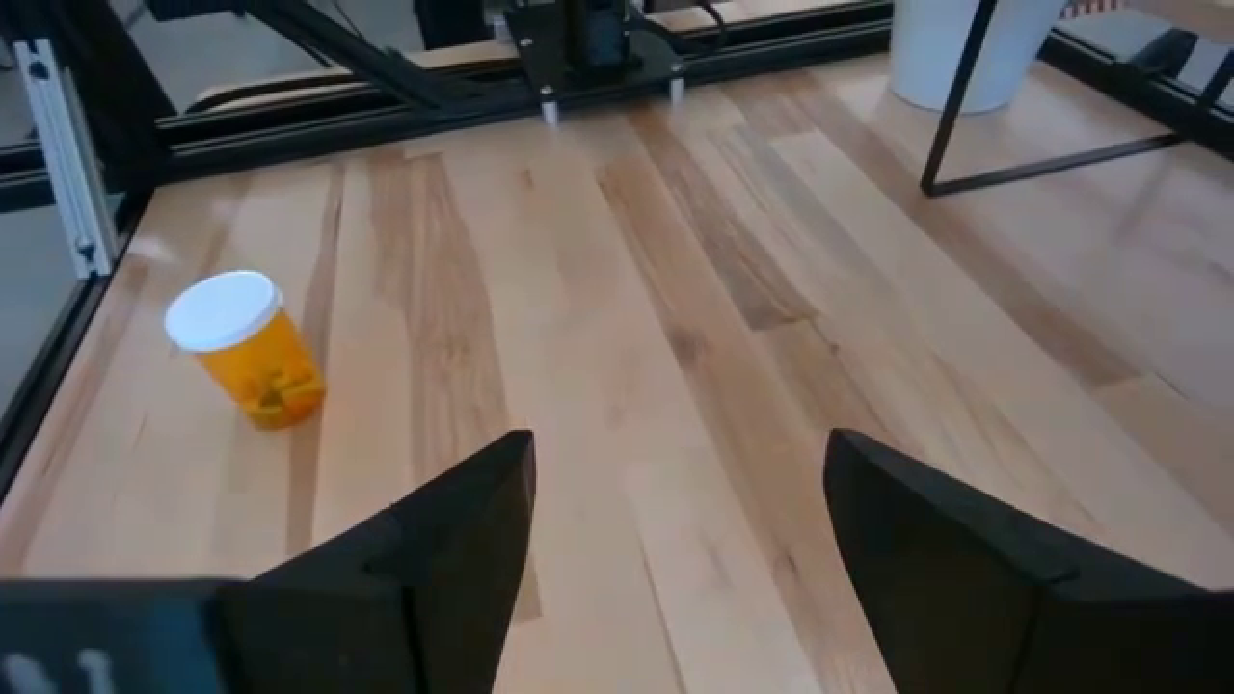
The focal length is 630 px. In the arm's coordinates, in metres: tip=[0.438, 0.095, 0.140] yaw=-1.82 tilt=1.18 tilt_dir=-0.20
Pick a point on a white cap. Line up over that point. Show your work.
White cap: at (220, 311)
Going straight down, the gripper lands: below the picture
Error right in the picture: about -0.193 m
Error up in the picture: about 0.139 m
Picture right, in the arm's axes = (cos(yaw), sin(yaw)) = (cos(-1.82), sin(-1.82)) = (-0.247, -0.969)
Picture up, in the arm's axes = (-sin(yaw), cos(yaw)) = (0.969, -0.247)
Move = error right * picture right + error up * picture up = -0.193 * (-0.247, -0.969) + 0.139 * (0.969, -0.247) = (0.182, 0.153) m
Goal = tip + move = (0.438, 0.095) + (0.182, 0.153) = (0.620, 0.248) m
Distance to move = sqrt(0.182^2 + 0.153^2) = 0.238 m
Lined up already (within 0.02 m)? 0.238 >= 0.02, so no
